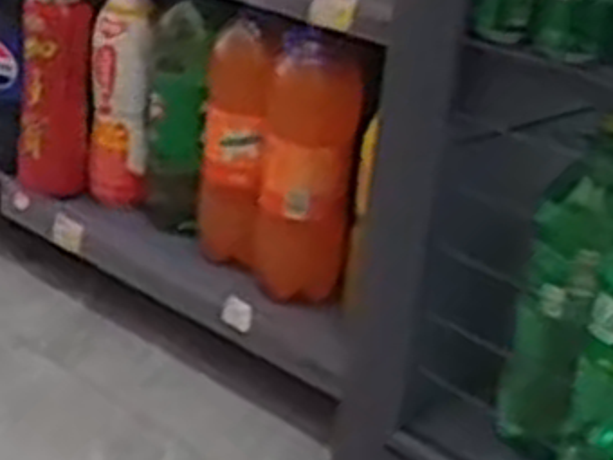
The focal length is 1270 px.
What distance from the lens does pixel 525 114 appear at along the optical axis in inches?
45.55

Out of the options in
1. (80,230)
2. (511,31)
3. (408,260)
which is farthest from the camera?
(80,230)

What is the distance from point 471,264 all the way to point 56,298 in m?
0.737

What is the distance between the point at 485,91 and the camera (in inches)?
45.15

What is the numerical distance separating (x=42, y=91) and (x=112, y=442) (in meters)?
0.528

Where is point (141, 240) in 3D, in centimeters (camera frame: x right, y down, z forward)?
(-22.1, 1.5, 169.9)

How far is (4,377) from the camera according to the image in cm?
150.7

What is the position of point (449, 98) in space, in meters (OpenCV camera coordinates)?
(0.126, -0.116, 1.131)

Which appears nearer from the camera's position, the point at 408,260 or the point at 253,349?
the point at 408,260

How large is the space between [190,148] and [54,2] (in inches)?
10.64

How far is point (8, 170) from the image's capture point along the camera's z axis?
70.14 inches

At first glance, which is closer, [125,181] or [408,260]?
[408,260]

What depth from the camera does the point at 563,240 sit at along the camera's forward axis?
1152 millimetres

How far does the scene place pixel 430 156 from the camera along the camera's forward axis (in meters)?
1.139

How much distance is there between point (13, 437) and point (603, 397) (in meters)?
0.626

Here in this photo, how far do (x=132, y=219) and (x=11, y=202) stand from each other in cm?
18.3

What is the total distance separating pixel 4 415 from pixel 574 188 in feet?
2.193

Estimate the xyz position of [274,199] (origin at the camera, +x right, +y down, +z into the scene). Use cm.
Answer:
(-3.7, -3.6, 148.6)

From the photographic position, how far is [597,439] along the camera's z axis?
1.190 m

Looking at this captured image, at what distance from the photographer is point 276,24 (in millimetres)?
1463

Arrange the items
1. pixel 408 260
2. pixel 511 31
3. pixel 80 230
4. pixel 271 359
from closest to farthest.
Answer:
pixel 511 31
pixel 408 260
pixel 271 359
pixel 80 230

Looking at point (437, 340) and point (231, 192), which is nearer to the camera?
point (437, 340)

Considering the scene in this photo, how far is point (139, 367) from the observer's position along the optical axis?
5.329ft
